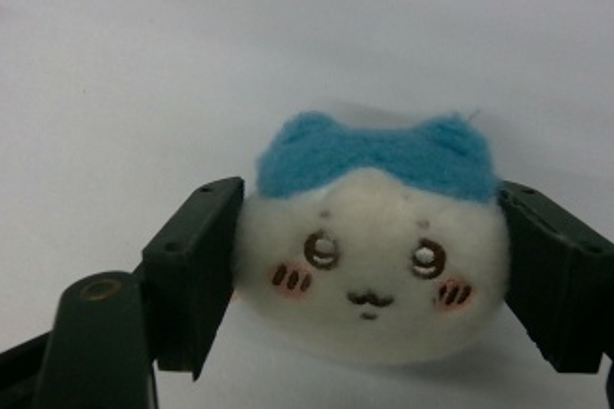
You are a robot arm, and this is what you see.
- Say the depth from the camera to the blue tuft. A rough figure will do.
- Around 3 inches.
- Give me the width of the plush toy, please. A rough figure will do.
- Around 2 inches.
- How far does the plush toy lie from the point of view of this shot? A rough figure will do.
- Around 3 inches.
